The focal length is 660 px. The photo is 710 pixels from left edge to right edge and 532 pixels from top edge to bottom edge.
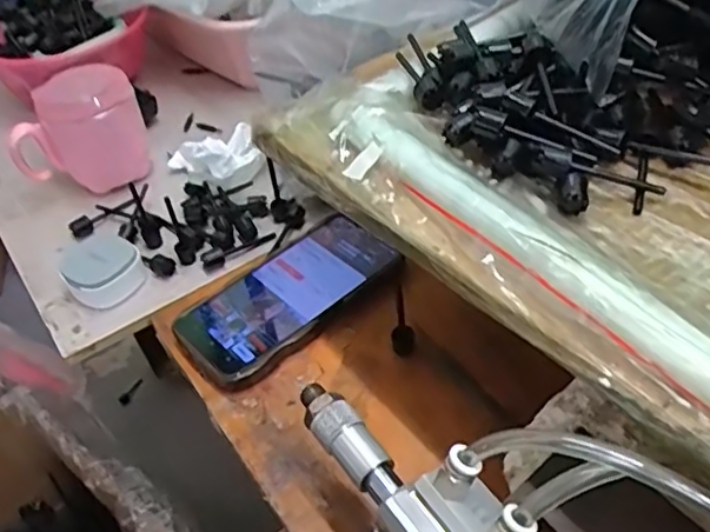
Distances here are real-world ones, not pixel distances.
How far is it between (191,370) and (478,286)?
0.234 meters

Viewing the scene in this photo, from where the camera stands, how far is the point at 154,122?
2.209 ft

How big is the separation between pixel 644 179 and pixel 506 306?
0.107 metres

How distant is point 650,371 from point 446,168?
14.1 centimetres

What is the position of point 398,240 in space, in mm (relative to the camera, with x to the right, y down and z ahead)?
(23, -13, 343)

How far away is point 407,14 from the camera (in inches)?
15.73

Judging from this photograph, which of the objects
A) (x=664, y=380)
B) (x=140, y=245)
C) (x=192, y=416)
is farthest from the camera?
(x=192, y=416)

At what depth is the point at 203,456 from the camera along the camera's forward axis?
1329mm

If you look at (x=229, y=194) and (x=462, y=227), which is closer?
(x=462, y=227)

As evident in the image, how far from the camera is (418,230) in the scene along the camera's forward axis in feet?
1.082

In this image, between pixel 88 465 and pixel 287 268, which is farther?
pixel 88 465

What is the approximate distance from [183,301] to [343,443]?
21.3 centimetres

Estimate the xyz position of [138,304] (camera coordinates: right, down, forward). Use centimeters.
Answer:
(-16.2, 2.9, 49.5)

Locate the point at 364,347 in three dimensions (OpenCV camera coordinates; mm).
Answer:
(6, 56, 448)

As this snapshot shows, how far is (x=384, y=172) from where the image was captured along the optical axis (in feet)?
1.152

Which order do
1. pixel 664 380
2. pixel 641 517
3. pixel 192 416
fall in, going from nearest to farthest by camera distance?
pixel 664 380
pixel 641 517
pixel 192 416

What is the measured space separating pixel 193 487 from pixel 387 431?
105.0 cm

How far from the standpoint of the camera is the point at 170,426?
4.299 ft

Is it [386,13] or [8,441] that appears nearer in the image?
[386,13]

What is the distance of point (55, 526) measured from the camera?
2.816 ft

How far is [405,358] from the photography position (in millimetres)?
442

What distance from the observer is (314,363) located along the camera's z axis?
0.447 meters

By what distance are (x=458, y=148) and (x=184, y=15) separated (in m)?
0.370
